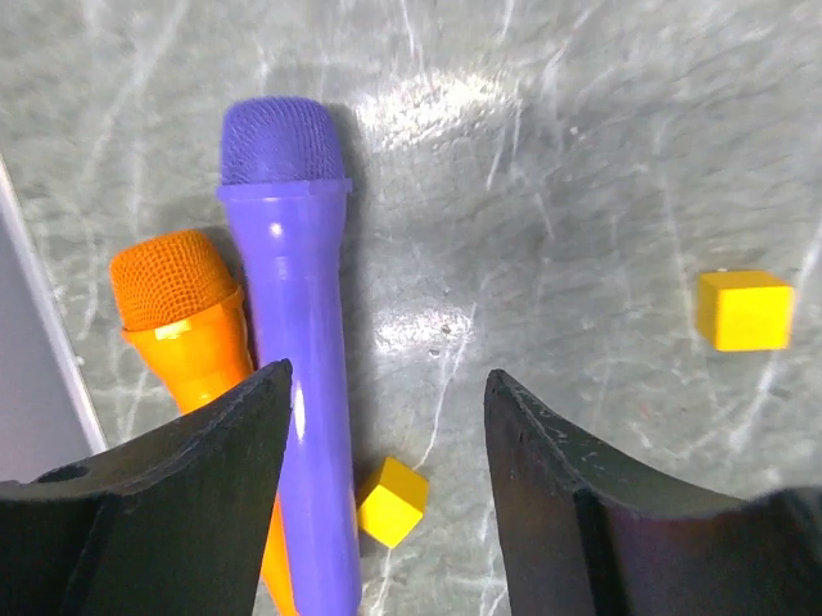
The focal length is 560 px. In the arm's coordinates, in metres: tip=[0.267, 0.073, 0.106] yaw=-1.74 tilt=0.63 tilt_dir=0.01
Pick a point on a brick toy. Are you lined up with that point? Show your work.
Brick toy: pixel (743, 298)
Where the gripper would land if lowered vertically: (426, 293)
Error right in the image ~ 0.119 m
Error up in the image ~ 0.010 m
Image right, in the arm's axes = (cos(yaw), sin(yaw)) = (cos(-1.74), sin(-1.74)) = (-0.168, -0.986)
Image up, in the arm's axes = (-sin(yaw), cos(yaw)) = (0.986, -0.168)
Move = error right * image right + error up * image up = 0.119 * (-0.168, -0.986) + 0.010 * (0.986, -0.168) = (-0.010, -0.119) m
Goal = tip + move = (0.267, 0.073) + (-0.010, -0.119) = (0.257, -0.046) m
Distance to move = sqrt((-0.010)**2 + (-0.119)**2) = 0.119 m
Lined up (within 0.02 m)? 0.119 >= 0.02, so no
